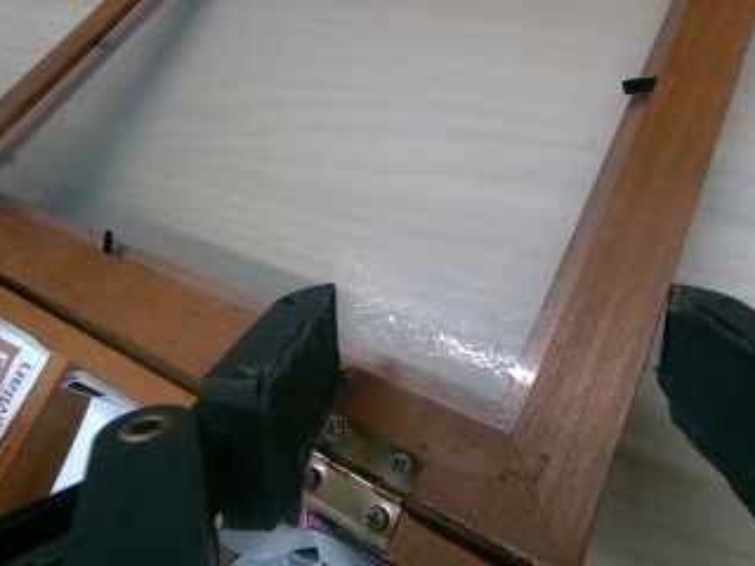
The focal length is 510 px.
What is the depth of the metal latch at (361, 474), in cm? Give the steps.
Real size: about 1.7 cm
Edge pixels: (338, 522), (381, 436)
Size in the image = sqrt((381 - 338)^2 + (522 - 436)^2) = 96 px
Distance from the camera = focal length * real size / size in the image = 510 * 1.7 / 96 = 9.0 cm
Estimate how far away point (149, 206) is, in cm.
21.2
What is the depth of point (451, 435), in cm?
9.5
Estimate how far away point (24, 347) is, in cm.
15.5
